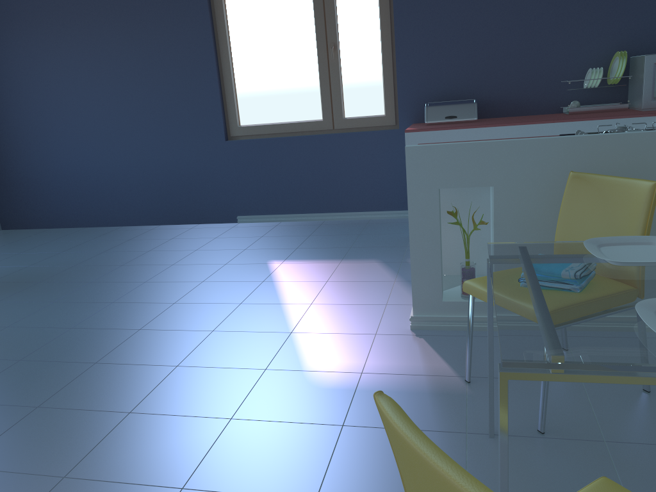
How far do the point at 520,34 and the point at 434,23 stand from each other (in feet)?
2.04

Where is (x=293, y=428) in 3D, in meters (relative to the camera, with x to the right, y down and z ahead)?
(-0.11, 0.59, 1.84)

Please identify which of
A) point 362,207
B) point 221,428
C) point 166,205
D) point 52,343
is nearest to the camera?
point 221,428

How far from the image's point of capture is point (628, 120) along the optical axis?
11.6 ft

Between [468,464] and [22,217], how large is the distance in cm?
523

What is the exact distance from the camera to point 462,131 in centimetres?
378

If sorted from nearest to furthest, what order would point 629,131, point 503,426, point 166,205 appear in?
point 503,426 < point 629,131 < point 166,205

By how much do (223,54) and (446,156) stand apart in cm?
298

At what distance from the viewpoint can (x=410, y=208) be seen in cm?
237

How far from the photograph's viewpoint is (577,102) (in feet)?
13.1

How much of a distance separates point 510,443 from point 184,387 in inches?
47.1

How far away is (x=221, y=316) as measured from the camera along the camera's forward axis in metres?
2.86

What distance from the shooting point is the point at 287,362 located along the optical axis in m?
2.30

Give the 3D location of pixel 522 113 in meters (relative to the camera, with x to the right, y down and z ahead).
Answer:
(1.44, -0.99, 4.22)

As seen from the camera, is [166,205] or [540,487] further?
[166,205]

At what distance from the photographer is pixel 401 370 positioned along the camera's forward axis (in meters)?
2.15

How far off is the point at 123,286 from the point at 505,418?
2942mm

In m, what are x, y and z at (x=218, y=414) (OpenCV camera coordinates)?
(-0.38, 0.58, 1.96)

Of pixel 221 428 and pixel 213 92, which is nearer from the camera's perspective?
pixel 221 428

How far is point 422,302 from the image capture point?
8.12 feet

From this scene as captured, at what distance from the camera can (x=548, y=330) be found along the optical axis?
1.03m

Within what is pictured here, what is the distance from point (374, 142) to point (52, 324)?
2694 mm

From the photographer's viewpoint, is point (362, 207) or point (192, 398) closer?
point (192, 398)
